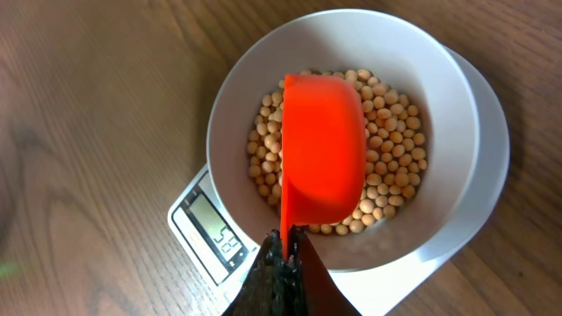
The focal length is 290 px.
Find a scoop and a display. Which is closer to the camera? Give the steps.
Scoop: pixel (325, 143), depth ≈ 9.2 cm
Display: pixel (225, 240), depth ≈ 20.5 cm
Depths: 9.2 < 20.5
Closer to the camera: scoop
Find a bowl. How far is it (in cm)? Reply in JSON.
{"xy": [338, 39], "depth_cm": 14.5}
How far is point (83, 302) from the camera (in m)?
0.259
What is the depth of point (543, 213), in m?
0.163
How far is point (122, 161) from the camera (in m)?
0.271
